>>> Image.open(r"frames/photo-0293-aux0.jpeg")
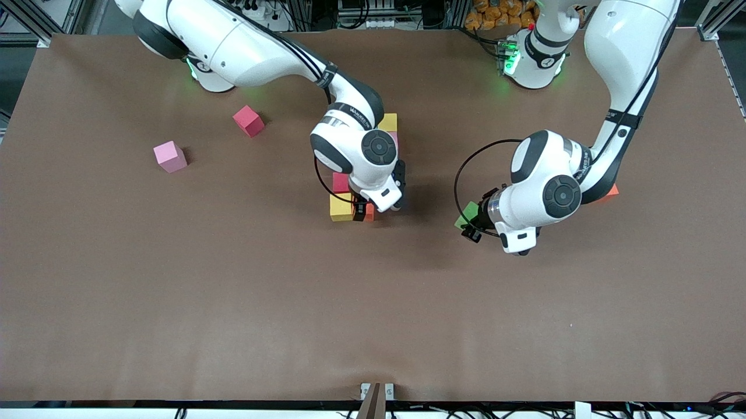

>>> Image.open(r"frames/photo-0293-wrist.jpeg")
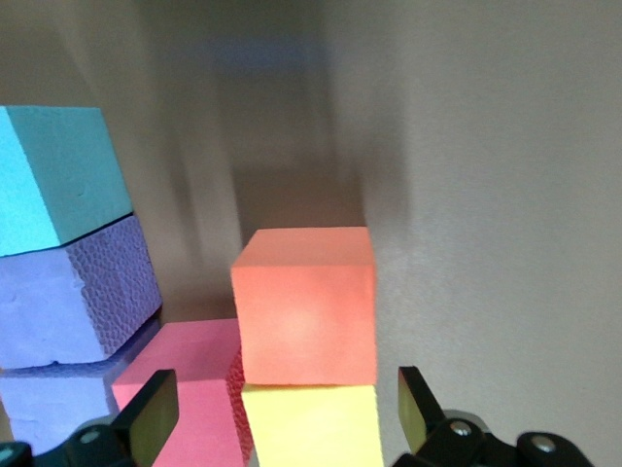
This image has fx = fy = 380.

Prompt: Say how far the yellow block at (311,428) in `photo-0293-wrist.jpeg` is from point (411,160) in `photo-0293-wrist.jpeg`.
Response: Roughly 143 millimeters

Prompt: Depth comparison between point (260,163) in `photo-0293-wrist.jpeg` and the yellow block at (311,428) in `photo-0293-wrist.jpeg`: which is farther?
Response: Point (260,163) in `photo-0293-wrist.jpeg`

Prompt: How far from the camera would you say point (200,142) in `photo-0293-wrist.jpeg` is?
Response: Roughly 204 millimeters

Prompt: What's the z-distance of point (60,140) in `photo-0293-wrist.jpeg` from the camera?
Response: Roughly 170 millimeters

